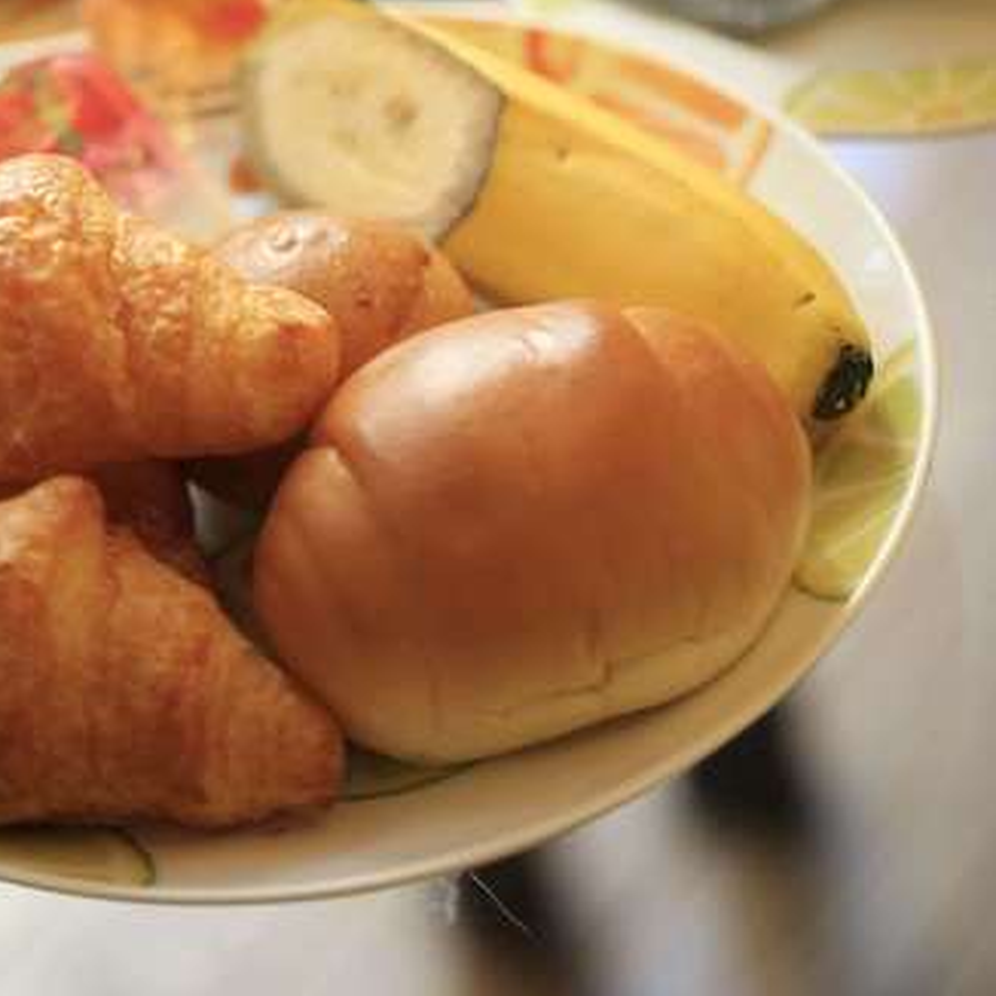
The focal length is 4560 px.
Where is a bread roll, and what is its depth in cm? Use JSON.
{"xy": [530, 530], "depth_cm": 66.8}
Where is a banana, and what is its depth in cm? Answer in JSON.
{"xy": [542, 190], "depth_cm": 76.5}
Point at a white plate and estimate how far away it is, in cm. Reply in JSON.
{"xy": [371, 820], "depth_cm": 68.1}
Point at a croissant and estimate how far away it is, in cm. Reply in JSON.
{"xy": [47, 667], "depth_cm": 66.8}
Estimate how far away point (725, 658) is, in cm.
68.3
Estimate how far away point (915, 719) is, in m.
0.727
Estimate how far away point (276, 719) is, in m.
0.674
